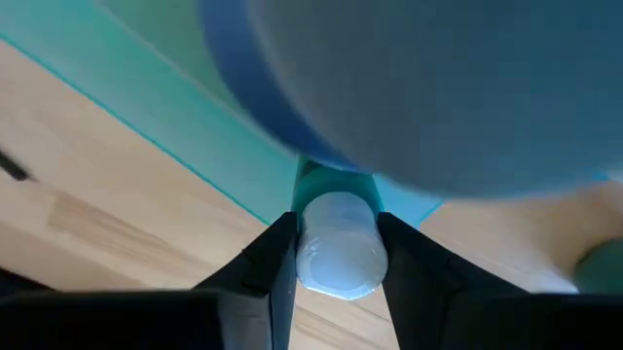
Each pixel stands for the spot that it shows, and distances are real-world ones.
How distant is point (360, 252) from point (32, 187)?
0.23 metres

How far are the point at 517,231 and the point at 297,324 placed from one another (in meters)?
0.18

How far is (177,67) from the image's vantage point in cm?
17.1

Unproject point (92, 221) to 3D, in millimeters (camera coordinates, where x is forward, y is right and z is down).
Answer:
(215, -149, 33)

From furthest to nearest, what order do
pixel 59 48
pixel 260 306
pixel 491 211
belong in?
pixel 491 211 → pixel 59 48 → pixel 260 306

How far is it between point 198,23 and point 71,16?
6.5 cm

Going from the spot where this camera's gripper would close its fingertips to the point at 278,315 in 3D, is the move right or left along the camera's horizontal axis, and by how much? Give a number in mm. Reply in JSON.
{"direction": "left", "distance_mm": 17}

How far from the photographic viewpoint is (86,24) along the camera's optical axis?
0.16m

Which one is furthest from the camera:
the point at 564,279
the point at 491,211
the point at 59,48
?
the point at 564,279

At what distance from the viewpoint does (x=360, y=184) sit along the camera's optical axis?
0.11 meters

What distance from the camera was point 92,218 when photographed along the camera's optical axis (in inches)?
8.43

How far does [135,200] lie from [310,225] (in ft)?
0.54

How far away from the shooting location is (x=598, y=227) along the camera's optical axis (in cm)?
21.0

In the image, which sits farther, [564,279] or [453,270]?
[564,279]

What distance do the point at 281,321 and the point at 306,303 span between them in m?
0.18

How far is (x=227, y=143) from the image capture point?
189mm

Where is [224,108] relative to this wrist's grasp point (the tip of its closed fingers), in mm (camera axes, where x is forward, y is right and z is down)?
(71, -59, -55)

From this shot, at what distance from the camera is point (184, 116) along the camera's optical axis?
182 mm

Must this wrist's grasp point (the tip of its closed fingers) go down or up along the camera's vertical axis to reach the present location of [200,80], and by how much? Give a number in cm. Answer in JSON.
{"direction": "up", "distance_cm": 6.9}

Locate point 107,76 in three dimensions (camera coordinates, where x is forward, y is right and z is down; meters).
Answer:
(0.173, -0.112, -0.053)

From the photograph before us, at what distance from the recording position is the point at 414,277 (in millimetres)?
75

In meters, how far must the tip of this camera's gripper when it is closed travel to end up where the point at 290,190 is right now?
0.10

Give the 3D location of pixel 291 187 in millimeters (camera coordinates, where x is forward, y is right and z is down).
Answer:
(200, -12, 9)

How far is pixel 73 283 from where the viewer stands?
0.790ft

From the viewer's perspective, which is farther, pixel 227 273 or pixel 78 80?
pixel 78 80

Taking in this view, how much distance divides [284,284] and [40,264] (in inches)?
10.01

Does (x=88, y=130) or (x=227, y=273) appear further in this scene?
(x=88, y=130)
